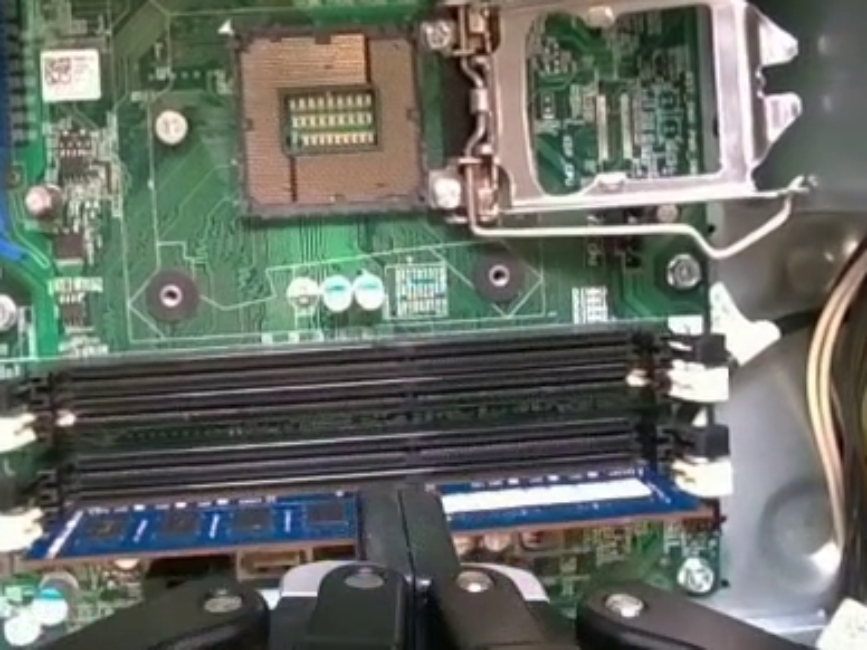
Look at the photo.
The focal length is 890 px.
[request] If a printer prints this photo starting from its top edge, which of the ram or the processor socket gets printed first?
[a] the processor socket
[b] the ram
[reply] a
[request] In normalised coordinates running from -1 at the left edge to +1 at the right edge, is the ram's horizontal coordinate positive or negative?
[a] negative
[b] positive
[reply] a
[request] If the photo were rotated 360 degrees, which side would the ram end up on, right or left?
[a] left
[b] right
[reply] a
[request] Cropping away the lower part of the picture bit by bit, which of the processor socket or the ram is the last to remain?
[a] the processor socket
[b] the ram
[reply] a
